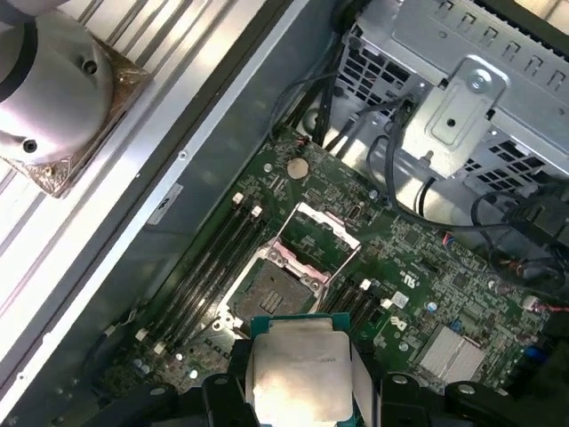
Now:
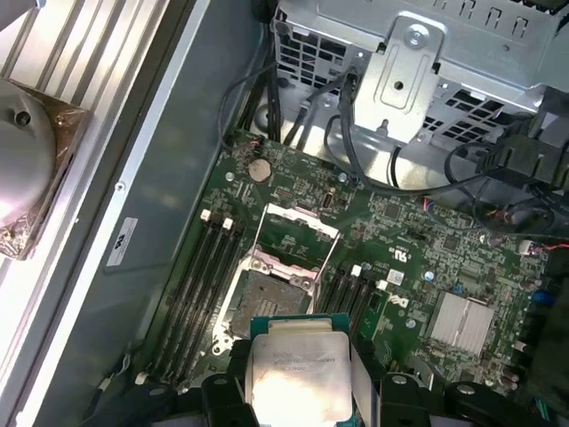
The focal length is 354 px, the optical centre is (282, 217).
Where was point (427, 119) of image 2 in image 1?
[468, 160]
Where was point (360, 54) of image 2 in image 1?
[421, 84]
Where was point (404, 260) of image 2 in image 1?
[411, 286]
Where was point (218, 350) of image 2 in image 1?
[218, 326]
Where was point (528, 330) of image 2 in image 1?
[512, 381]
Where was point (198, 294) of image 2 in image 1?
[212, 270]
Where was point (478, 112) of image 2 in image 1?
[518, 165]
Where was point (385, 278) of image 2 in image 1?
[390, 298]
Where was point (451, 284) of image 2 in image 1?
[450, 319]
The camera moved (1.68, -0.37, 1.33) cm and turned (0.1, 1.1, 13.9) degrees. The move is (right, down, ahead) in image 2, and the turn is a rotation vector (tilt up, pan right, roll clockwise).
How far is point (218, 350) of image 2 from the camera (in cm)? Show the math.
In image 1: (218, 326)
Lens distortion: small
Without the rotation = (218, 326) rotated by (-0.1, -1.1, -13.9) degrees = (239, 340)
Parallax in x = 239 - 218 = 21 px
Pixels from centre = 239 - 282 = -43 px
Depth = (focal length × move right - pixels from centre × move ahead) / parallax = (354 × 1.68 - (-43) × 1.33) / 21 = (594.72 - (-57.19)) / 21 = 651.91 / 21 = 31.0 cm
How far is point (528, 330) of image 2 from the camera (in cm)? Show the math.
In image 1: (512, 381)
Lens distortion: small
Without the rotation = (512, 381) rotated by (-0.1, -1.1, -13.9) degrees = (535, 321)
Parallax in y = 321 - 330 = -9 px, too small to triangulate
Depth by eye ≈ 29.9 cm
